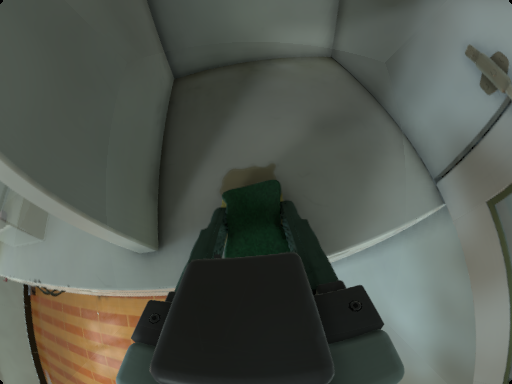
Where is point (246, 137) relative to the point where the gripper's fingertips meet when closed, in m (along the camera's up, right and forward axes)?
(0.088, -0.011, 0.070)

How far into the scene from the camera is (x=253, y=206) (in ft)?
0.52

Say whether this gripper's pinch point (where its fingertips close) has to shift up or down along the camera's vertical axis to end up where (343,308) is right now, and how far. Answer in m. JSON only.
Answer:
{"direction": "down", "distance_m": 0.019}

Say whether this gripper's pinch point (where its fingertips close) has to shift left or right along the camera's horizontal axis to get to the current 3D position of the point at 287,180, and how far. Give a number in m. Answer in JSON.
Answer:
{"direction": "right", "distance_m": 0.036}

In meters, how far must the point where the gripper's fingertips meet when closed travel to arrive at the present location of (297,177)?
0.07

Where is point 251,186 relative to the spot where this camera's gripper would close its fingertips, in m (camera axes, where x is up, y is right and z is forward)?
(0.023, -0.003, 0.002)

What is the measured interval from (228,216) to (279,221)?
42 mm

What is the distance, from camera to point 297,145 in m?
0.23

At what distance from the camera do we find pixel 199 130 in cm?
25.1

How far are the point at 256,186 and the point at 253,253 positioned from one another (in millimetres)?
59

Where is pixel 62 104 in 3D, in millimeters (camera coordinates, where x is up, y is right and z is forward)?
(55, -123, 67)

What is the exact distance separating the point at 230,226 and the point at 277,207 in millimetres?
41

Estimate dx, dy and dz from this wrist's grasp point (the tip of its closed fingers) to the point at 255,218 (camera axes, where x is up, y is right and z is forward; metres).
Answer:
(-0.003, 0.001, -0.014)

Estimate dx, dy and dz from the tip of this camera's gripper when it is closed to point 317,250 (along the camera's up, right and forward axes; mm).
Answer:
(-13, 34, -73)

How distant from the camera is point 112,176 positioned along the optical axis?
0.405 ft

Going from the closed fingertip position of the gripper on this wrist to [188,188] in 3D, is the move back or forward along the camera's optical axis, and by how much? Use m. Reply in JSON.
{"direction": "forward", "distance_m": 0.041}

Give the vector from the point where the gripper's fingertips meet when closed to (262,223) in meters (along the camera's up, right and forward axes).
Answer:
(-0.007, 0.007, -0.016)

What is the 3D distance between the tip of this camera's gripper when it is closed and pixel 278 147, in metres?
0.10

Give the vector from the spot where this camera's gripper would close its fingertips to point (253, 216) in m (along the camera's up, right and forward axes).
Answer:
(-0.002, -0.001, -0.013)

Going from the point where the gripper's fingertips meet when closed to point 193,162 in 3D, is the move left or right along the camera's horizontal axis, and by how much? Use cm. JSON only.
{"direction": "left", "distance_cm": 7.5}
